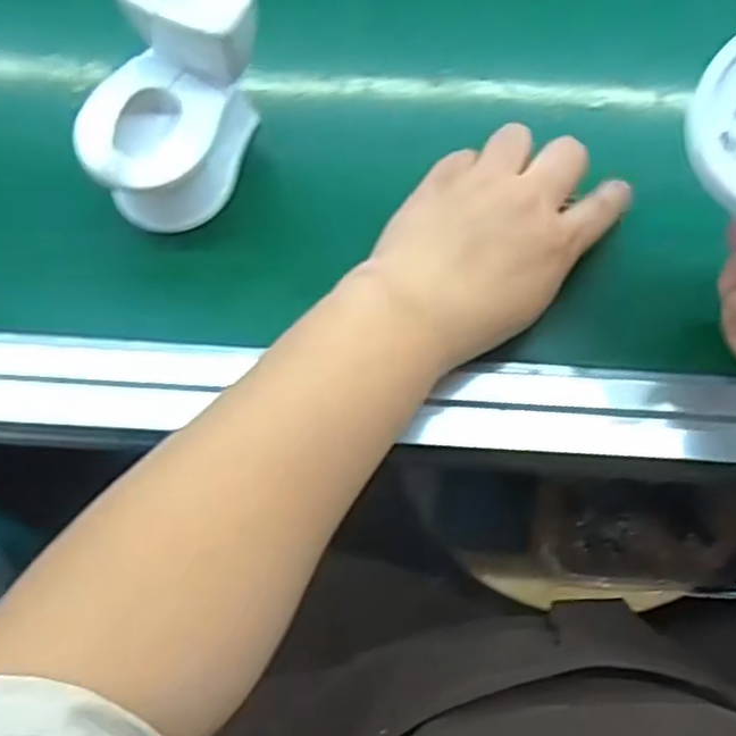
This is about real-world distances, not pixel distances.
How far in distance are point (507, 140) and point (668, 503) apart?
0.31 metres

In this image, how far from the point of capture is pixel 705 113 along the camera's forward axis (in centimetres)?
27.9

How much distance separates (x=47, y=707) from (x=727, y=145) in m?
0.29

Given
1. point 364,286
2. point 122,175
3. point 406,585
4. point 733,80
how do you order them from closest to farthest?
point 733,80 < point 364,286 < point 122,175 < point 406,585

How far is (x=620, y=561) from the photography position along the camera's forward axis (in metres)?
0.55

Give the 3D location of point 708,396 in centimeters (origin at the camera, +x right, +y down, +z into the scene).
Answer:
(19.0, 1.6, 41.8)

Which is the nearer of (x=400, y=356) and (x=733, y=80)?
(x=733, y=80)

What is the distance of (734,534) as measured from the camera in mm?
536

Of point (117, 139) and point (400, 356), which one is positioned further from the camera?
point (117, 139)

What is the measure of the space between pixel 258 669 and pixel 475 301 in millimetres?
177

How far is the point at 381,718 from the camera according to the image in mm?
370

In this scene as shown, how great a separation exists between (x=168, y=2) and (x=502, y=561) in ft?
1.34

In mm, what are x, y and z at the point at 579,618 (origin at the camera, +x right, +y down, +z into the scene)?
(129, 153, 451)

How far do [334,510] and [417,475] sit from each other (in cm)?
25.2

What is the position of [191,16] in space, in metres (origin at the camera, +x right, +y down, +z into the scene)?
(-0.077, -0.154, 0.351)

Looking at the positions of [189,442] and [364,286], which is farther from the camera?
[364,286]

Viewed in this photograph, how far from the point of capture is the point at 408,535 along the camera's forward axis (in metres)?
0.55

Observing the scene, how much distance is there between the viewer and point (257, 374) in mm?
307

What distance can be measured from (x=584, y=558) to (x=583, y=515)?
32 mm

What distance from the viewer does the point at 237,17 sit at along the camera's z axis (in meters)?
0.35

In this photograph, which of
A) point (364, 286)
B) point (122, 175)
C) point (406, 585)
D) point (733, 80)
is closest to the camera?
point (733, 80)

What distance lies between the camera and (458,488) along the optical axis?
1.826 feet

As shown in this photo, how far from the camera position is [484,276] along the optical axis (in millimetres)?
337
